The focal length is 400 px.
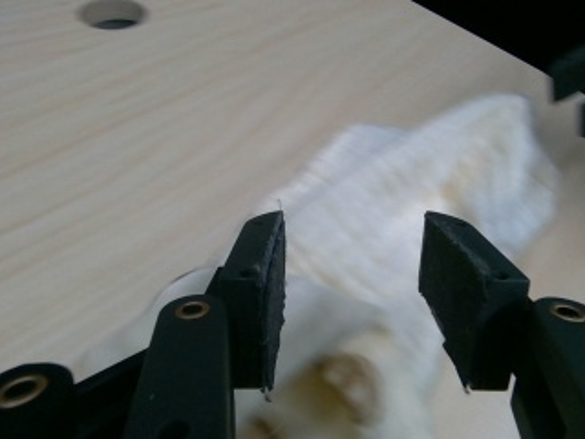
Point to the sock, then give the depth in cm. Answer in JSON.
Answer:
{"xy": [406, 200], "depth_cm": 23.6}

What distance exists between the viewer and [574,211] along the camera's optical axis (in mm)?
245

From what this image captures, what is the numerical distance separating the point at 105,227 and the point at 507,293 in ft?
0.626

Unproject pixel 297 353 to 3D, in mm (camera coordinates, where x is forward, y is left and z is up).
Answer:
(170, -2, -58)

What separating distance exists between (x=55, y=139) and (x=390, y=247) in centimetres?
20.0

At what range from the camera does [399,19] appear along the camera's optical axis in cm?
36.8

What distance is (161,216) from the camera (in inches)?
8.38

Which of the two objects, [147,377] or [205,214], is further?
[205,214]

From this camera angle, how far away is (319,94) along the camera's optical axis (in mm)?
289

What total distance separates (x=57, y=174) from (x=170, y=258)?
83 millimetres

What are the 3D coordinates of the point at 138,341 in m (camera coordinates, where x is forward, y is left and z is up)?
(0.175, 0.066, -0.052)

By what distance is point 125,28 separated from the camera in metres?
0.313

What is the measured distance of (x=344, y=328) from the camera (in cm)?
18.0

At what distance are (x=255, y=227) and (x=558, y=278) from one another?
20.0 centimetres

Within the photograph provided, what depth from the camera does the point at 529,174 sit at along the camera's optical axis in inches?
10.25

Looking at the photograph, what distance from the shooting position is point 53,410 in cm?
5.3

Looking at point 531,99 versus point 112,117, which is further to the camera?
point 531,99

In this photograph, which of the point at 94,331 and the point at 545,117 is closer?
the point at 94,331
